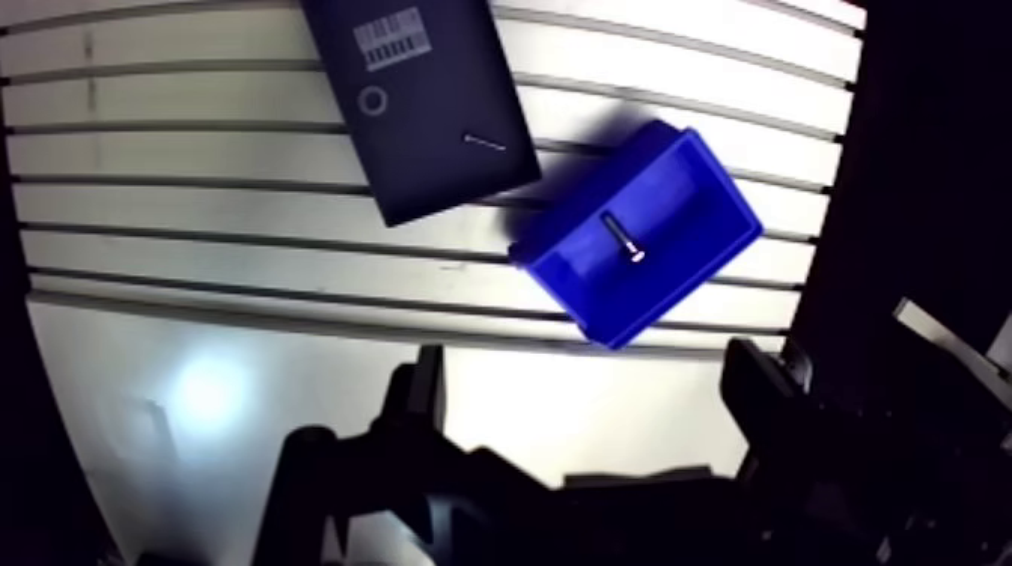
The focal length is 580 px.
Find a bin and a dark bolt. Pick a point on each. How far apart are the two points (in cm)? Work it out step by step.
Bin: pixel (573, 286), depth ≈ 47.8 cm
Dark bolt: pixel (624, 241), depth ≈ 46.6 cm
Difference across the image ≈ 5.5 cm
Depth difference = 47.8 − 46.6 = 1.2 cm
Total distance = √(difference across the image² + depth difference²) = √(5.5² + 1.2²) = 5.6 cm
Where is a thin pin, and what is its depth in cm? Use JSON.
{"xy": [484, 142], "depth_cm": 42.9}
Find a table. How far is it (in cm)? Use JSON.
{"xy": [226, 301], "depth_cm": 49.9}
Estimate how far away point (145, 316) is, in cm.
48.8
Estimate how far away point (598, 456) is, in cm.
57.0
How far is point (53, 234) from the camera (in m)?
0.460
